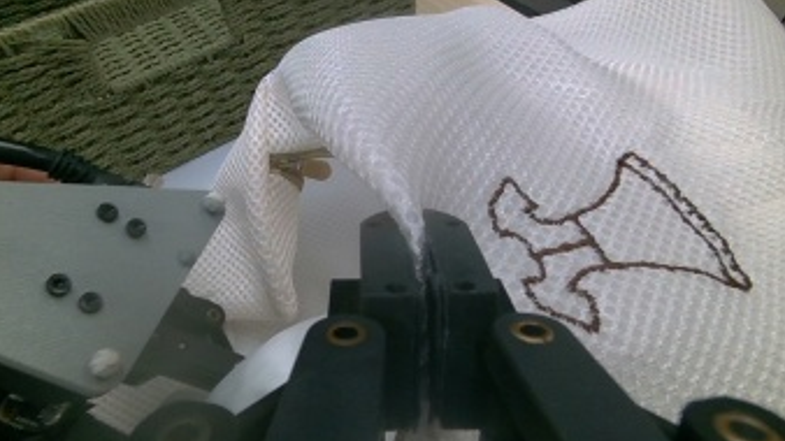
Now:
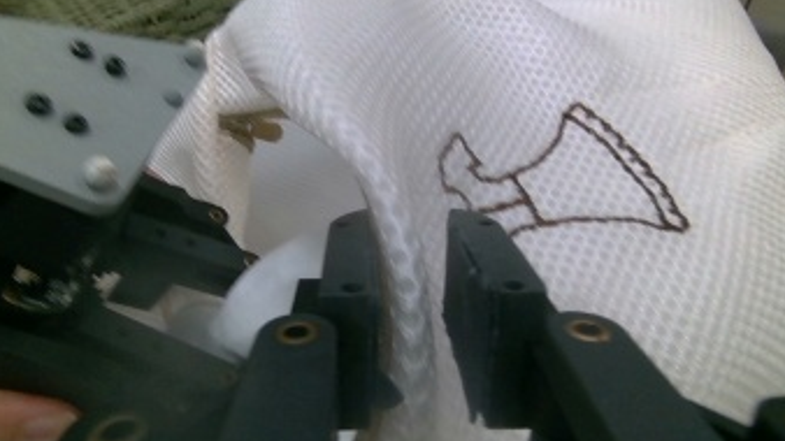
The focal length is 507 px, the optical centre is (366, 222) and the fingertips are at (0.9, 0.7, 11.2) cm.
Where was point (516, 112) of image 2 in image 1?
[571, 156]
